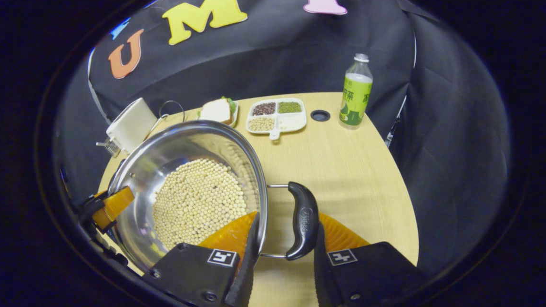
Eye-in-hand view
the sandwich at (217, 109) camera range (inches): 17.4
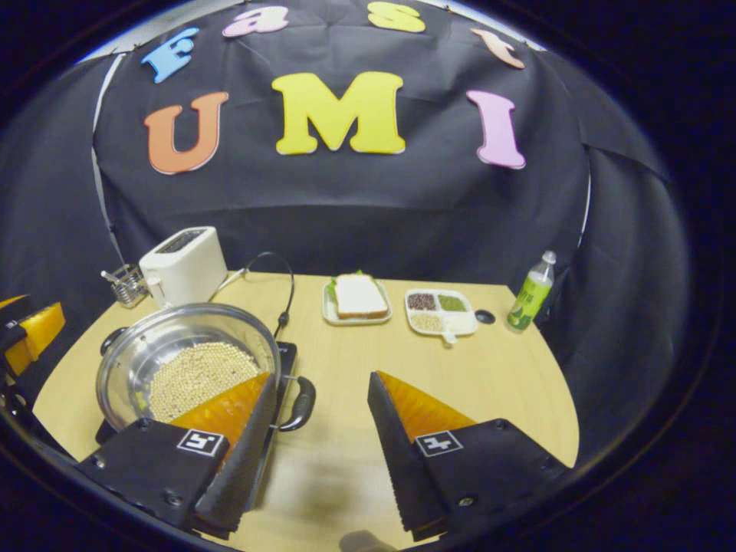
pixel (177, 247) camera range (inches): 17.7
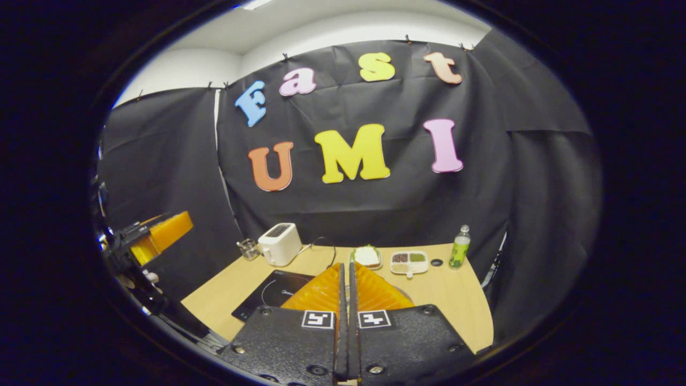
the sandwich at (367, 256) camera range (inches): 27.5
